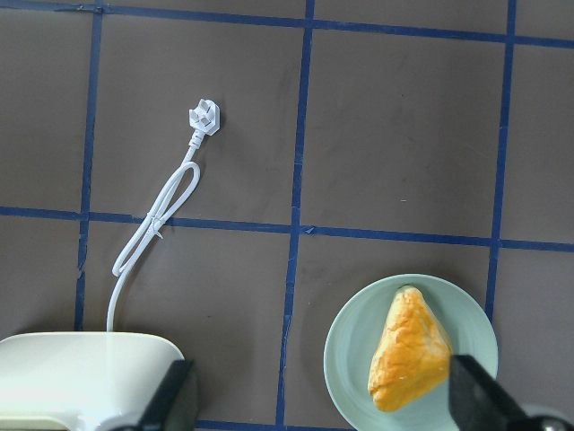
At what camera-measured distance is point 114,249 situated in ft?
1.607

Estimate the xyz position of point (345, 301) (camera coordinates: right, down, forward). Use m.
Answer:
(0.067, 0.101, 0.494)

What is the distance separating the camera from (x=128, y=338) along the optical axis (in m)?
0.466

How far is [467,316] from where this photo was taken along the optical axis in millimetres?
479

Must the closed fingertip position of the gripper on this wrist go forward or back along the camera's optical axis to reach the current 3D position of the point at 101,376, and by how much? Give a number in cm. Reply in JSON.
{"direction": "forward", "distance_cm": 21.4}

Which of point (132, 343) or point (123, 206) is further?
point (123, 206)

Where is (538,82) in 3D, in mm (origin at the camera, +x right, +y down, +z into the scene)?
(292, -156, 486)

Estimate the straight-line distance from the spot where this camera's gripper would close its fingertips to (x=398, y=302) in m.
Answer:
0.329

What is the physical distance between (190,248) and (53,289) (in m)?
0.169

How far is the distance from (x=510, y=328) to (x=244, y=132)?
1.285 ft

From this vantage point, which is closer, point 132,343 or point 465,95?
point 132,343

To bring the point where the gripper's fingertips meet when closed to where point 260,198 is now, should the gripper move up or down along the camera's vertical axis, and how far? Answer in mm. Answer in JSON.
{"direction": "up", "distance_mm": 77}

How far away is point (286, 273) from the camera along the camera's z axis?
49.2cm

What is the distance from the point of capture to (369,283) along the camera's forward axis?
49.3 cm

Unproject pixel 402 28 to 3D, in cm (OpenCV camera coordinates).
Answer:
(13.1, -21.7, 48.3)

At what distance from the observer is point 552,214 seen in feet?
1.614

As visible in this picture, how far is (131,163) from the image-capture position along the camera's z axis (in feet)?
1.594

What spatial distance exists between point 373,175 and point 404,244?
0.292ft

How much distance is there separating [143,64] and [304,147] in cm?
21.0

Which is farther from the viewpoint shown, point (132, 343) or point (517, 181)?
point (517, 181)

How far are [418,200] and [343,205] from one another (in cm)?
8.9

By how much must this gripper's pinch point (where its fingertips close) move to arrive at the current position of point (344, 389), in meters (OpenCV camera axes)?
(0.053, 0.145, 0.327)

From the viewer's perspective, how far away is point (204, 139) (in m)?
0.485

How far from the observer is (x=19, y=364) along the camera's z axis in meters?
0.396

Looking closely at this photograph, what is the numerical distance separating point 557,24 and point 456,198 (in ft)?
0.773
